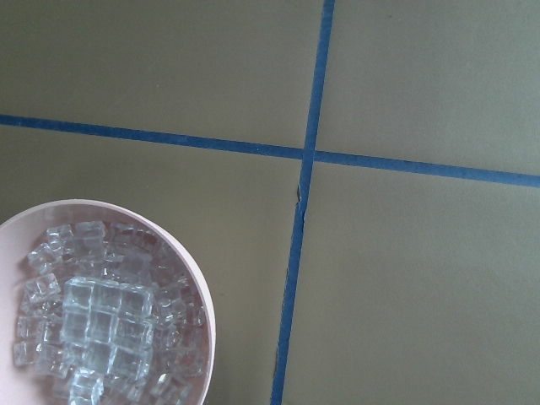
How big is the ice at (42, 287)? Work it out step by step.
Real size ~ 2.6 cm
Opposite edges: (27, 294), (56, 282)
Apparent size = sqrt((56 - 27)**2 + (294 - 282)**2) = 31 px
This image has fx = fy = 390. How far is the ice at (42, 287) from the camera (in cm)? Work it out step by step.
Distance from the camera = focal length * real size / apparent size = 390 * 2.6 / 31 = 32.7 cm
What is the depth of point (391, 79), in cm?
35.6
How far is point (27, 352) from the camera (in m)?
0.329
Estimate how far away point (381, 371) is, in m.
0.351
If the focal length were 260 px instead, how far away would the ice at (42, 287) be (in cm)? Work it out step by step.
Distance from the camera = focal length * real size / apparent size = 260 * 2.6 / 31 = 21.8 cm
